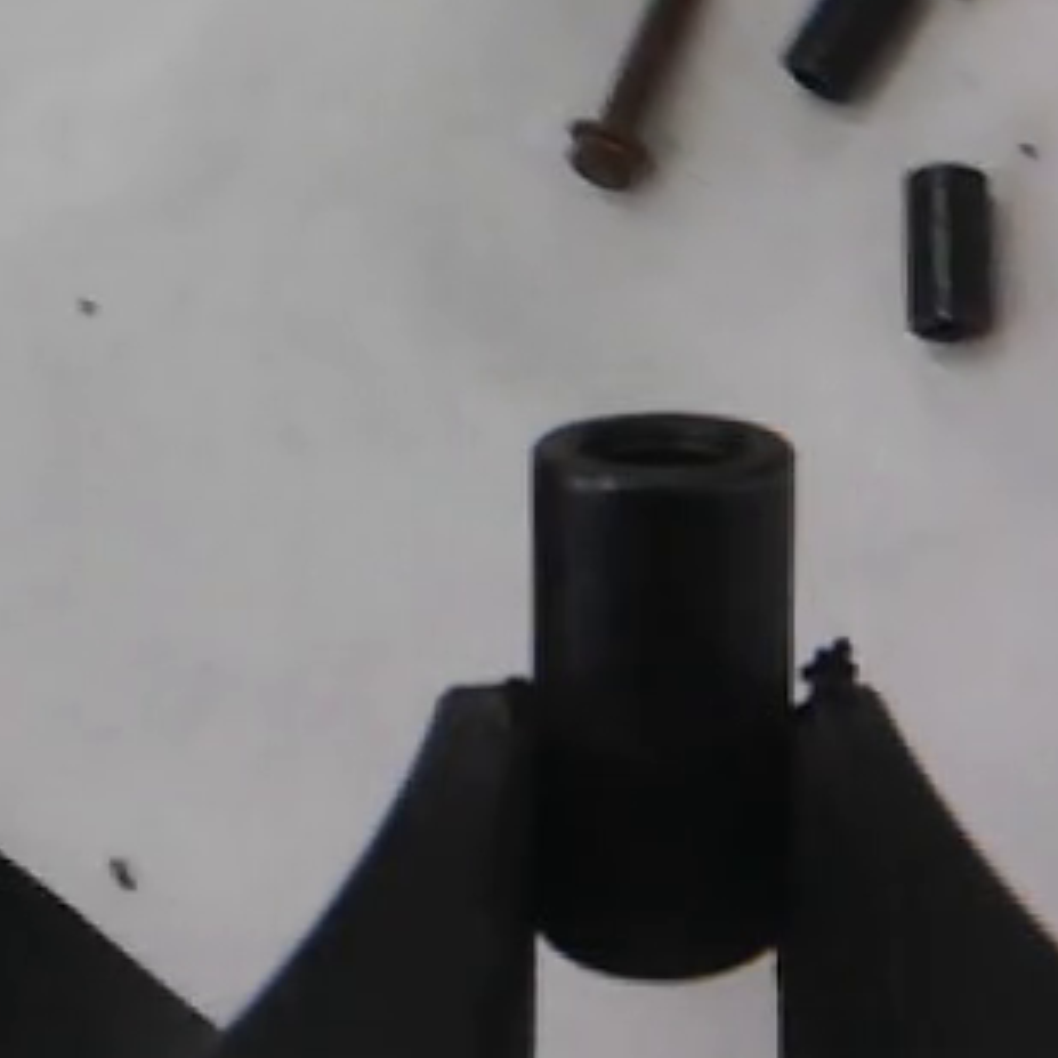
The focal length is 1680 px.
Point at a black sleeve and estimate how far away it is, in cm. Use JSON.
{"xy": [665, 635], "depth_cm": 10.7}
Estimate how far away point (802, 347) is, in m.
0.373
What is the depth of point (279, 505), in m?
0.404
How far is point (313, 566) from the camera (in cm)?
39.6
